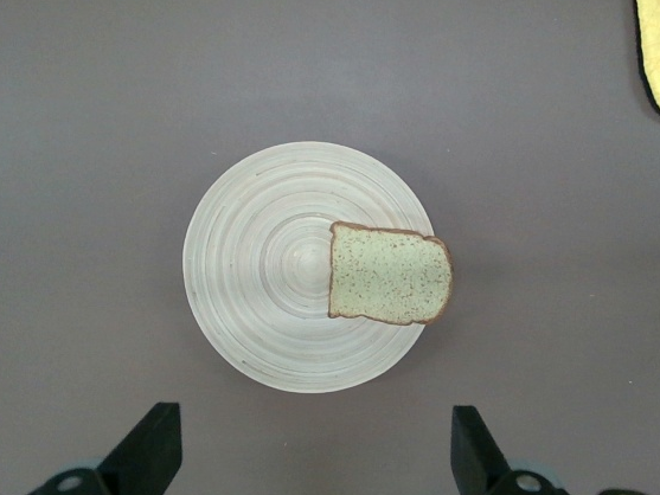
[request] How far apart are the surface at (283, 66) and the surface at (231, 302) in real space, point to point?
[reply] 287 millimeters
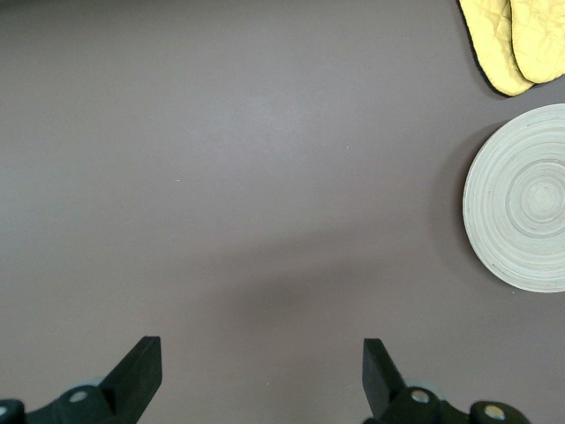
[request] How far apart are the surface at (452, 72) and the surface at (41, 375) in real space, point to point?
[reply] 858 millimeters
